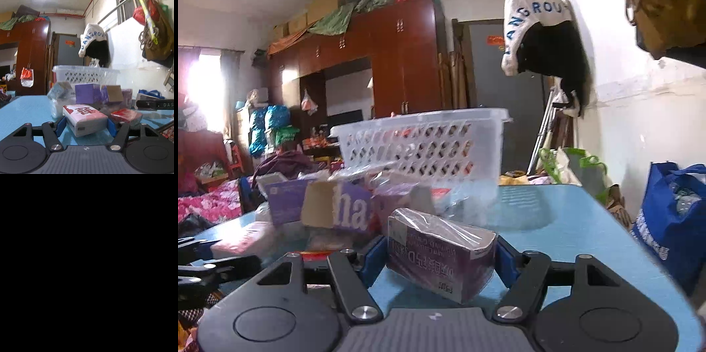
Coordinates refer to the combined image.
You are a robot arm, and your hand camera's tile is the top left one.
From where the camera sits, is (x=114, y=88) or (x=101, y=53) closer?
(x=114, y=88)

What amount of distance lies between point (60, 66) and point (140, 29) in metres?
0.99

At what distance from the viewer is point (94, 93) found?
0.18 m

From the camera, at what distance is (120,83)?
1.24 meters

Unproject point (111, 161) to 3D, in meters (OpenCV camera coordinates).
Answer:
(0.014, 0.042, 0.045)

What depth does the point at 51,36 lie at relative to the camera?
2.65m

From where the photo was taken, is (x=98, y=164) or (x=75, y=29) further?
(x=75, y=29)

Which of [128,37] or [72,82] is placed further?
[128,37]

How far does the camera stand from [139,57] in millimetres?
895

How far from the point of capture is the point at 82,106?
0.16 m

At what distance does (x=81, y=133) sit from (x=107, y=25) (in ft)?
5.99

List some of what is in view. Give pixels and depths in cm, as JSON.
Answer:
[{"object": "white perforated basket", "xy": [85, 76], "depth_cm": 38.2}, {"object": "red packet", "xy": [125, 115], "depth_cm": 16.0}, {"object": "pink-and-white box", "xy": [85, 117], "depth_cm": 12.1}, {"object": "blue table", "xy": [12, 115], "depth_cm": 19.6}]

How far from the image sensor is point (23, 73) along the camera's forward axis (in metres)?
2.04

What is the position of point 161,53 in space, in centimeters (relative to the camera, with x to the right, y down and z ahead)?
(46.0, -21.6, 46.3)

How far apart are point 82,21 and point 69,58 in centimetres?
148.7

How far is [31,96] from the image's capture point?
420 mm

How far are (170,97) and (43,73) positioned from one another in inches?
96.34

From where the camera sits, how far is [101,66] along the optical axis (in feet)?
5.01
